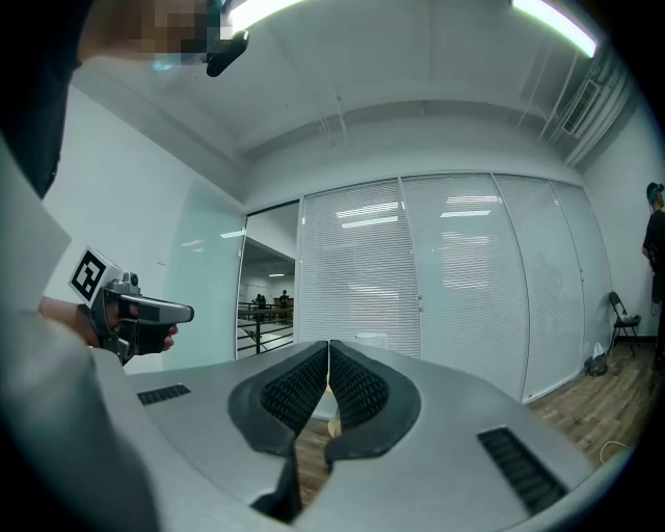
1. How far is the point at x=414, y=189 away from the point at x=404, y=345 (m)?
Straight line: 1.54 meters.
2. What depth does the camera see the point at x=414, y=189 at (m)?
Approximately 1.48 meters.
3. Please tell me the depth of the point at x=211, y=289 as seen from the camera. Give it in m.
The camera is 1.57 meters from the point at x=211, y=289.
